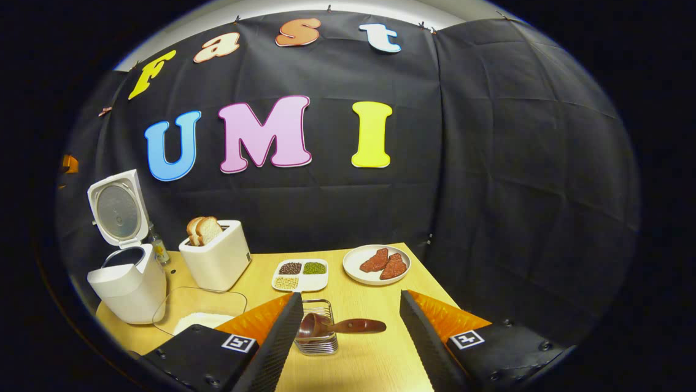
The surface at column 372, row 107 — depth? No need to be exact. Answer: ~0.72m.
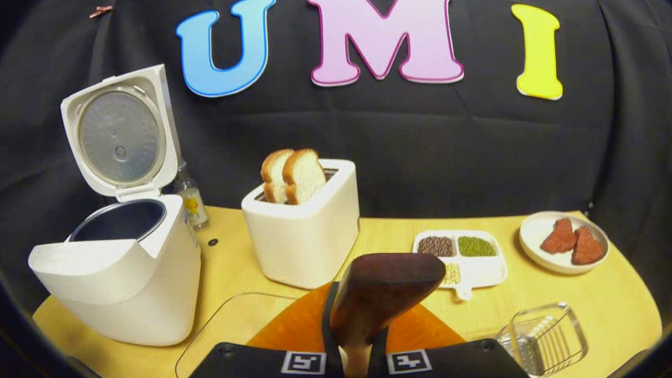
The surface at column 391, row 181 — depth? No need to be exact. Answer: ~0.63m.
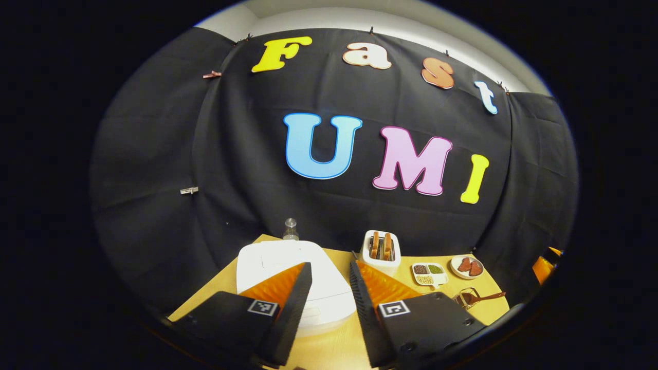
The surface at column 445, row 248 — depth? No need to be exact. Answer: ~0.69m.
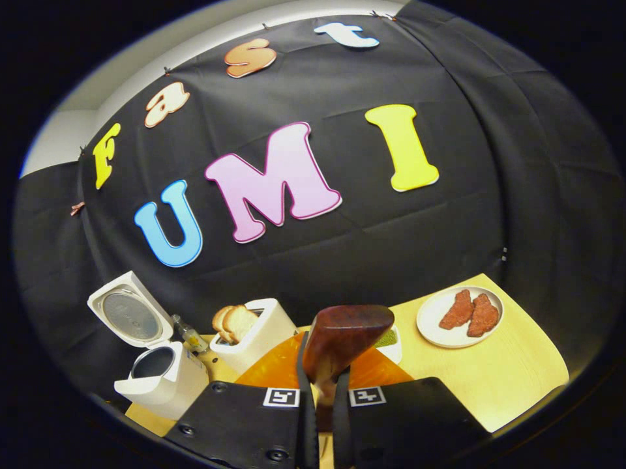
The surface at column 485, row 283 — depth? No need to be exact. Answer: ~0.41m.
